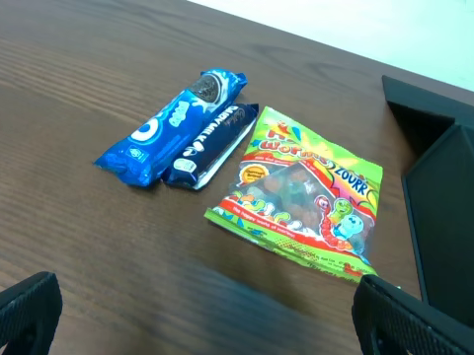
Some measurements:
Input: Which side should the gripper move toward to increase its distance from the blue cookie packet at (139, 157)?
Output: Right.
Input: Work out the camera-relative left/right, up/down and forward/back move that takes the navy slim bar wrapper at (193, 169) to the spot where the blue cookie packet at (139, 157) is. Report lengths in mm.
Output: Left 40 mm; up 9 mm; back 17 mm.
